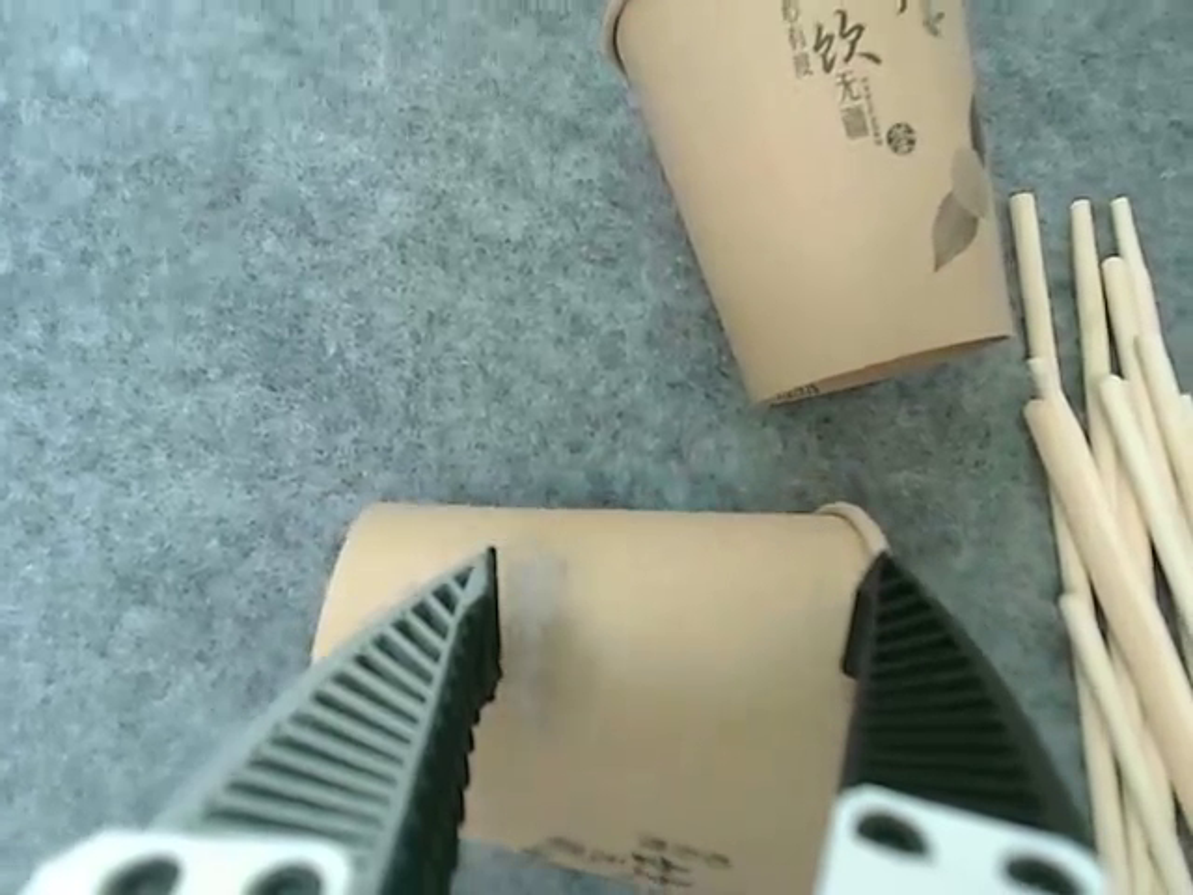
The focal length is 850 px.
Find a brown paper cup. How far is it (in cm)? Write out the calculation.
Pixel: (813, 125)
Edge pixels: (678, 204), (986, 155)
Size in pixels = sqrt((986 - 678)**2 + (204 - 155)**2) = 312 px
True size ~ 5.4 cm
Depth = focal length * true size / size in pixels = 850 * 5.4 / 312 = 14.7 cm
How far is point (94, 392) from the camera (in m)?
0.18
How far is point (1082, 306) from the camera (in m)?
0.20
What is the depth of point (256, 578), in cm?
18.4
